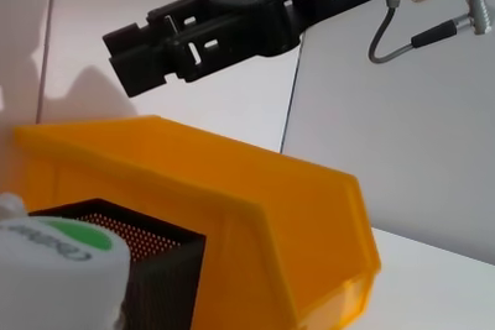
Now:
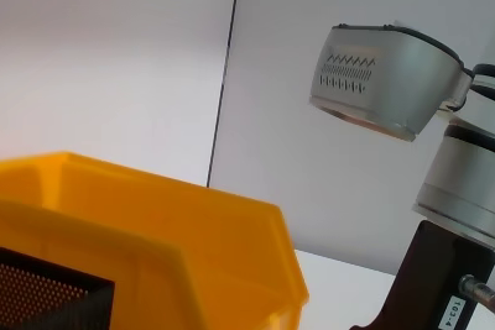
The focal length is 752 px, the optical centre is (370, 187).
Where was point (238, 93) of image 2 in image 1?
[314, 67]
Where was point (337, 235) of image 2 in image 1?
[404, 212]
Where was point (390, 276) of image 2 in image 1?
[456, 254]
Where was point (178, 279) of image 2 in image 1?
[263, 238]
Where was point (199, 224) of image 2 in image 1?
[279, 190]
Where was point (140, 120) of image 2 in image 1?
[221, 89]
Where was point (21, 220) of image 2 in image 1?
[117, 175]
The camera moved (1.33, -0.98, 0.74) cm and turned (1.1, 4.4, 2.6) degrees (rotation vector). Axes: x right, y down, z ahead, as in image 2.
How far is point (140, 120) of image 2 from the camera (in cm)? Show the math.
Match in image 1: (221, 89)
Lens distortion: small
With the camera's turn undone = (221, 89) rotated by (-1.1, -4.4, -2.6) degrees = (156, 110)
Shift in x = 156 - 140 = 16 px
Pixels from centre = 156 - 370 = -214 px
Depth = (focal length * move right - pixels from centre * move ahead) / shift = (752 * 1.33 - (-214) * 0.74) / 16 = (1000.16 - (-158.36)) / 16 = 1158.52 / 16 = 72.4 cm
